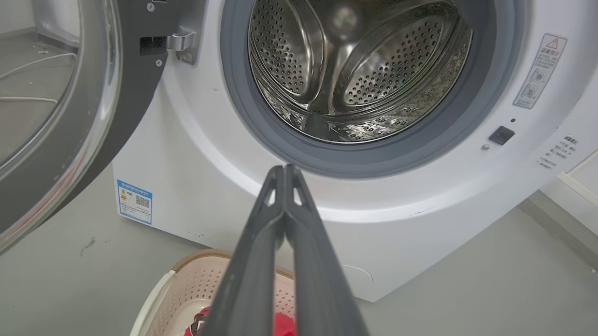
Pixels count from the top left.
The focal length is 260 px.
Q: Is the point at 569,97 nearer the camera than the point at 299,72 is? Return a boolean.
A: True
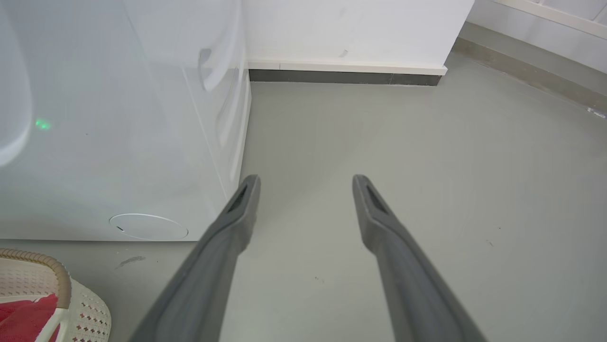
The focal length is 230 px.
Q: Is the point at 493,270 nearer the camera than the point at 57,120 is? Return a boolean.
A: False
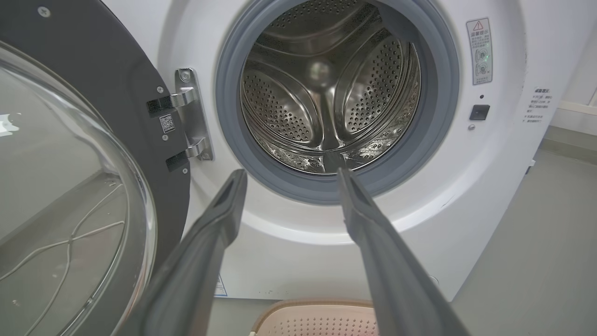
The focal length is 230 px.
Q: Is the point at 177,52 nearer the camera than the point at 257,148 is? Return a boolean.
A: True
